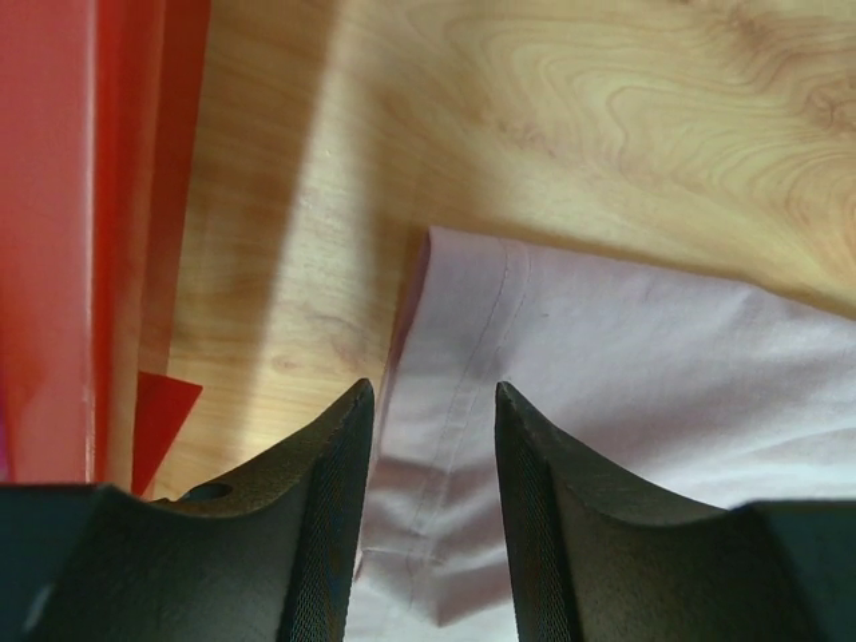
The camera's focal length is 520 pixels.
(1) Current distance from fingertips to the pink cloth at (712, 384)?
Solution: 86 mm
